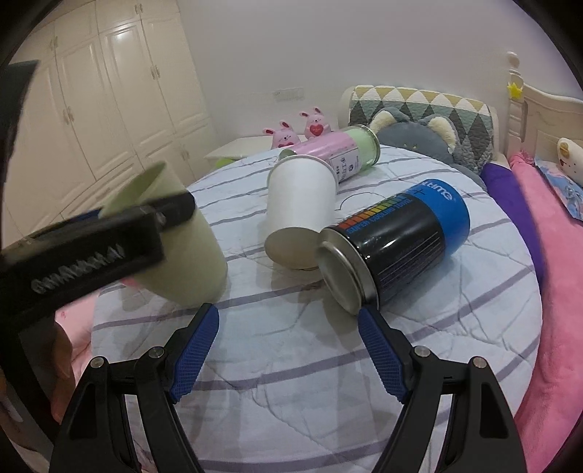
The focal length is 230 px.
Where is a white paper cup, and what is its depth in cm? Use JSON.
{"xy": [302, 184], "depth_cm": 17.6}
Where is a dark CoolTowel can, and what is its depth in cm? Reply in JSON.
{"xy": [369, 255], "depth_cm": 10.7}
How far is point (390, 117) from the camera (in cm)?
68.5
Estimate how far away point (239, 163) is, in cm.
42.4
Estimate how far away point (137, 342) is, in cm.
15.5
